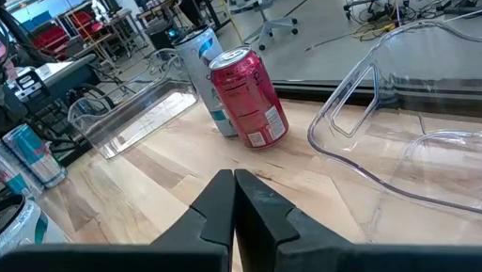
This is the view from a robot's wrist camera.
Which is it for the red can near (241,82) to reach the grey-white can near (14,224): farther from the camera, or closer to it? closer
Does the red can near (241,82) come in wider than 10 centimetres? nope
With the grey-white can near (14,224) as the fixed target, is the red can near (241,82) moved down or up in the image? down
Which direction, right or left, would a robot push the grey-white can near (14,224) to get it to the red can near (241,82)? right
